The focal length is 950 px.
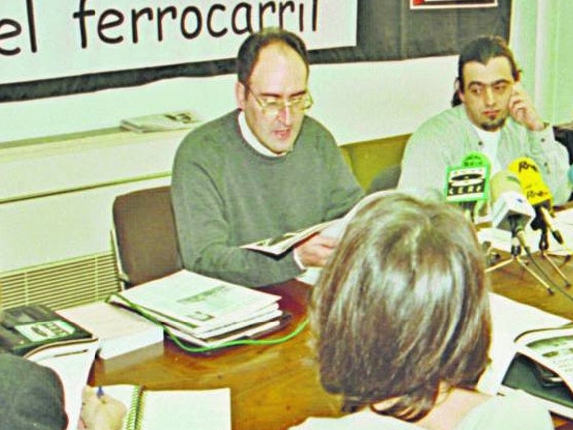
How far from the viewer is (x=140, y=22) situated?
3381mm

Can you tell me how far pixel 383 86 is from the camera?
14.1ft

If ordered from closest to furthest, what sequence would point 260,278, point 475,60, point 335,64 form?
point 260,278 → point 475,60 → point 335,64

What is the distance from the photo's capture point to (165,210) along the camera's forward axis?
8.72 feet

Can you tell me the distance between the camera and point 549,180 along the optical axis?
10.9 feet

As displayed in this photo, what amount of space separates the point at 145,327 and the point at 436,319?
904 millimetres

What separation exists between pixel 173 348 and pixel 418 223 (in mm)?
843

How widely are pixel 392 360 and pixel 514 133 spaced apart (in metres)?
2.21

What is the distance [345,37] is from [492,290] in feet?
6.39

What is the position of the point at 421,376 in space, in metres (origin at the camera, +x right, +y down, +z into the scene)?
(0.18, 0.21, 1.29)

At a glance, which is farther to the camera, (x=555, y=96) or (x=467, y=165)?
(x=555, y=96)

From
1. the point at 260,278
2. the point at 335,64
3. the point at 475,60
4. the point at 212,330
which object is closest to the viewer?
the point at 212,330

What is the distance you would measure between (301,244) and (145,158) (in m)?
1.14

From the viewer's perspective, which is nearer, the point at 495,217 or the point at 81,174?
the point at 495,217

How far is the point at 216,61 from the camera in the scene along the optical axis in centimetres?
363

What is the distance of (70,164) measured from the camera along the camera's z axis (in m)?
3.17

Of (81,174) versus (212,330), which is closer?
(212,330)

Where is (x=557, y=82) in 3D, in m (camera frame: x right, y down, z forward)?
(1.39, -0.68, 4.97)

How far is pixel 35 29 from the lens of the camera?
3.13 meters

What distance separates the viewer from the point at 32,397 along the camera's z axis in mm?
1311

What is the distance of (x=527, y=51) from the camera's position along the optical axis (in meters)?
4.91

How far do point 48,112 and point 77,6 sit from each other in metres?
0.38

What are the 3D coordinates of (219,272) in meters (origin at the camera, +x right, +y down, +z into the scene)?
(-0.17, 0.14, 2.43)
